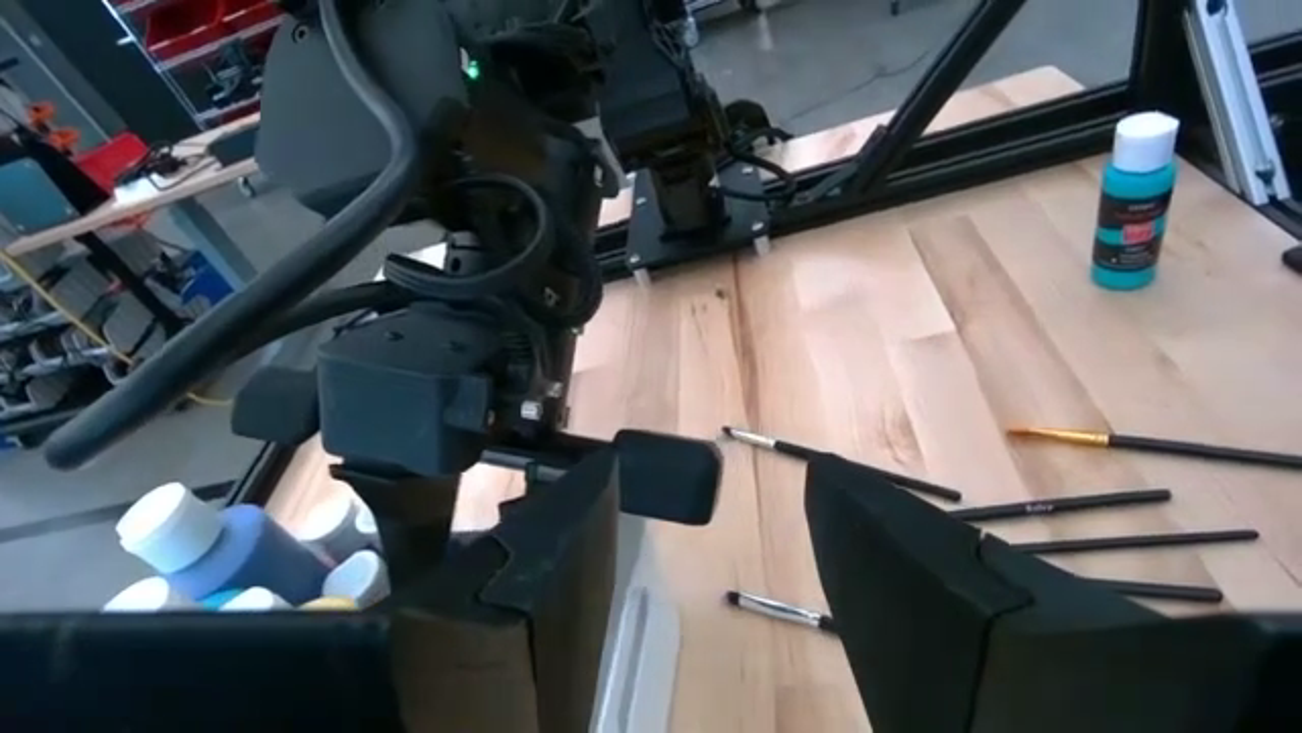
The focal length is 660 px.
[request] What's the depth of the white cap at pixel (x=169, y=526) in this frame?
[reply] Approximately 20.3 cm.
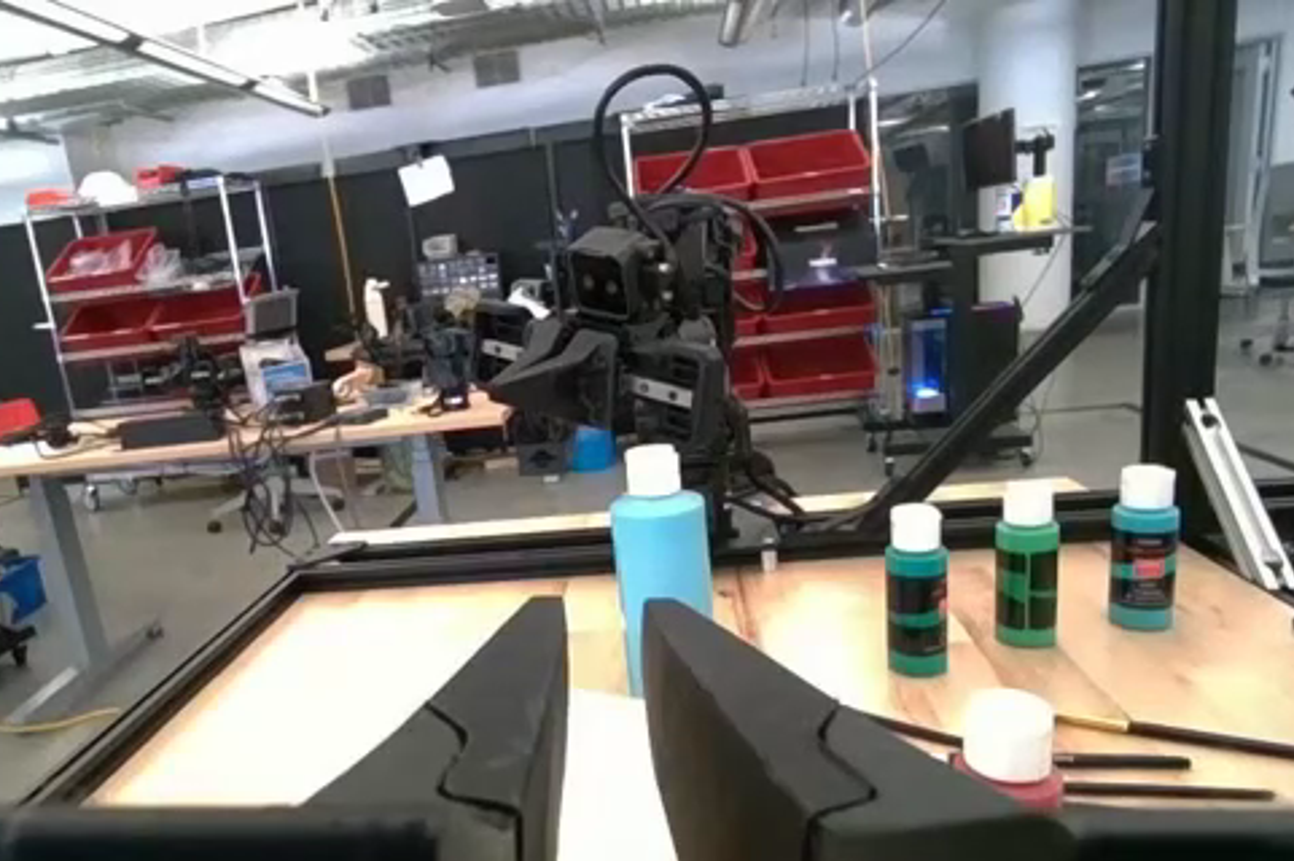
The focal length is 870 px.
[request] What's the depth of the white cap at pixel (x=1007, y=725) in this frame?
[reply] Approximately 30.3 cm.
